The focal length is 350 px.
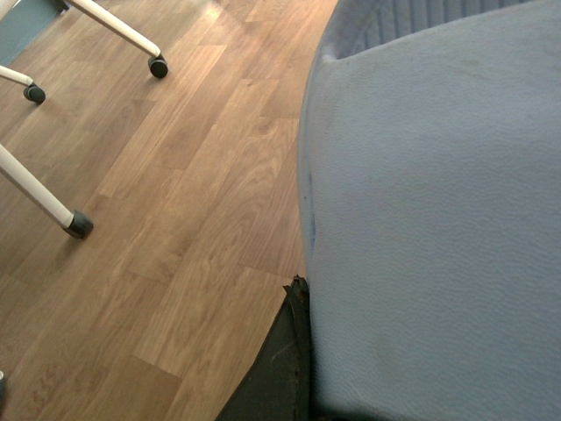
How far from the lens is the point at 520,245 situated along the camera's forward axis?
0.199 feet

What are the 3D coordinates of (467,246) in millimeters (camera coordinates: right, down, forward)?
(33, 5, 61)

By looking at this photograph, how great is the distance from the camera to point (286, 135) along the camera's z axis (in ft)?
2.33

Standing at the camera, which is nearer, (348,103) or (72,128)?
(348,103)

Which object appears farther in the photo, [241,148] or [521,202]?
[241,148]

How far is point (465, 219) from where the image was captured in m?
0.06

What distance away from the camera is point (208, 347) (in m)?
0.53

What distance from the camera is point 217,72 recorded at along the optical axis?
918mm

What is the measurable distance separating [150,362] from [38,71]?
1.25 m

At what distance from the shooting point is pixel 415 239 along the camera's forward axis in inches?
2.47

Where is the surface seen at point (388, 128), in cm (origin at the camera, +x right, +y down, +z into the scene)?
(2.1, -1.7, 6.8)

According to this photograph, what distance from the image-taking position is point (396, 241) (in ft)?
0.21

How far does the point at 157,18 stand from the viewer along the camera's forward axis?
1226mm

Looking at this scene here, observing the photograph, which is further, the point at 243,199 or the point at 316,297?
the point at 243,199

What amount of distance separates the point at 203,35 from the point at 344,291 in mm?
1166

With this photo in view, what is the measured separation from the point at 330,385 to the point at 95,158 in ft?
3.13

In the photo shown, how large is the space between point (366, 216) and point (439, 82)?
2.9 centimetres

